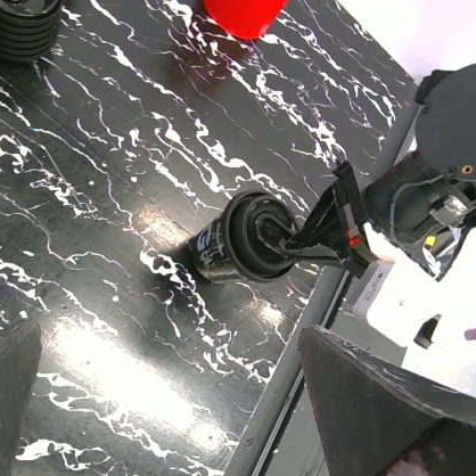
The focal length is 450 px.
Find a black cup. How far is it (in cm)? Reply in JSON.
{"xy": [228, 249], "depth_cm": 40.9}
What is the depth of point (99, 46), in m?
0.516
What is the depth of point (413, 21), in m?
0.737
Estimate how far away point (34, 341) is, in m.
0.143
